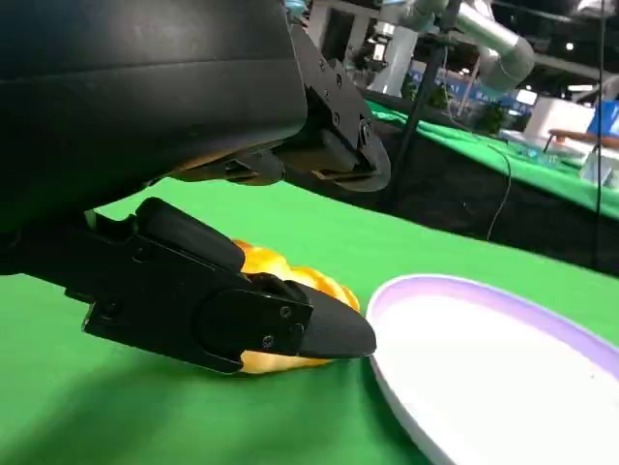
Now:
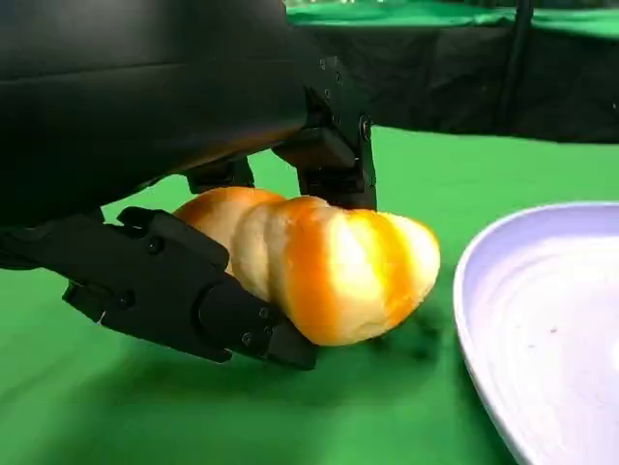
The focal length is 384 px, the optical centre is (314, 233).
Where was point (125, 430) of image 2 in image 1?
[118, 406]
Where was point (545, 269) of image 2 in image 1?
[417, 317]
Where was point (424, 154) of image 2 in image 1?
[332, 218]
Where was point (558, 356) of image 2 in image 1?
[423, 372]
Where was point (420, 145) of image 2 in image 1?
[329, 210]
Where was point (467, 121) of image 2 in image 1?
[359, 193]
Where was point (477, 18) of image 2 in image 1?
[378, 114]
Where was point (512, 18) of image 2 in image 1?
[403, 121]
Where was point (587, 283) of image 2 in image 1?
[442, 328]
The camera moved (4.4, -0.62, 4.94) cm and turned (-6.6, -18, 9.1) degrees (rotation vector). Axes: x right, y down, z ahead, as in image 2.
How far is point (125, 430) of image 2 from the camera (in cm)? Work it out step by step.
Match in image 1: (118, 406)
Lens distortion: small
Corrected for the turn = (118, 406) rotated by (6.6, 18, -9.1) degrees = (279, 359)
Shift in x = 279 - 125 = 154 px
Pixels from centre = 279 - 314 = -35 px
Depth = (focal length * move right - pixels from centre * move ahead) / shift = (384 * 4.4 - (-35) * 4.94) / 154 = (1689.6 - (-172.9)) / 154 = 1862.5 / 154 = 12.1 cm
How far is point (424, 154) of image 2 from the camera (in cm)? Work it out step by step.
Match in image 1: (332, 218)
Lens distortion: small
Corrected for the turn = (332, 218) rotated by (6.6, 18, -9.1) degrees = (453, 158)
Shift in x = 453 - 424 = 29 px
Pixels from centre = 453 - 314 = 139 px
Depth = (focal length * move right - pixels from centre * move ahead) / shift = (384 * 4.4 - 139 * 4.94) / 29 = (1689.6 - 686.66) / 29 = 1002.94 / 29 = 34.6 cm
